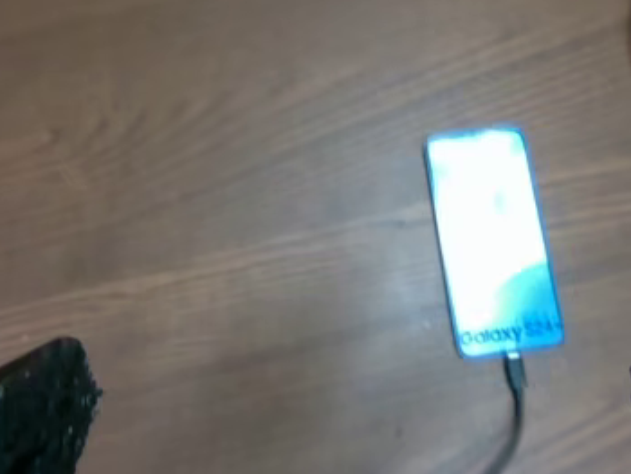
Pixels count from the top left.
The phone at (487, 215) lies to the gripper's right.
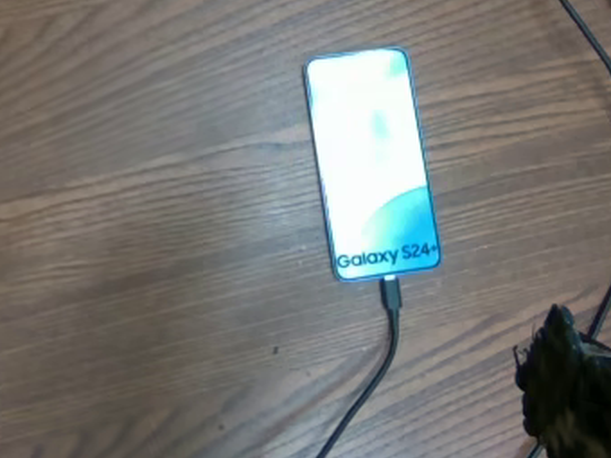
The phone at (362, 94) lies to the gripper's right.
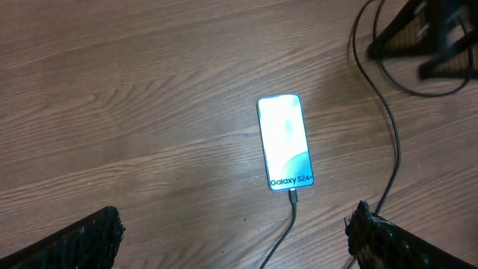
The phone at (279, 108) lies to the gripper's right.
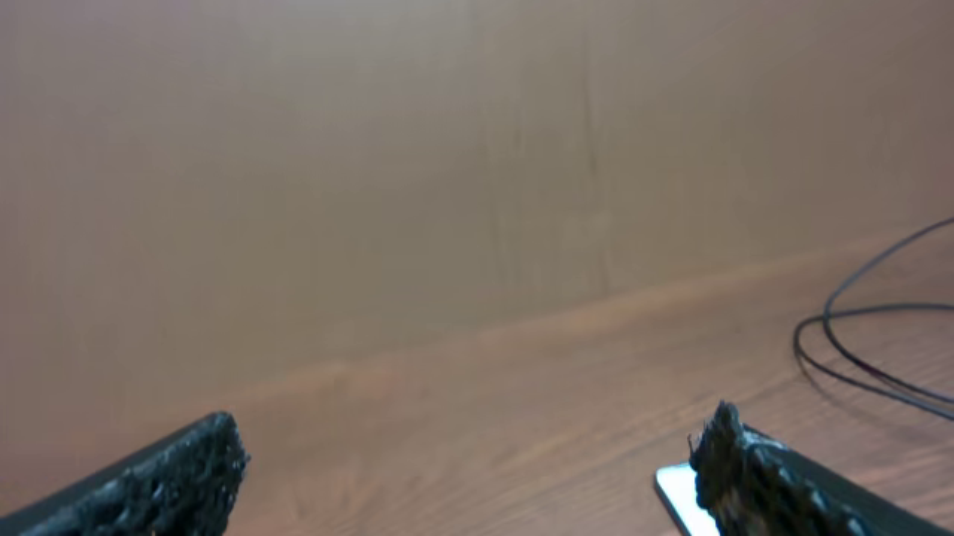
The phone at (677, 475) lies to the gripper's right.
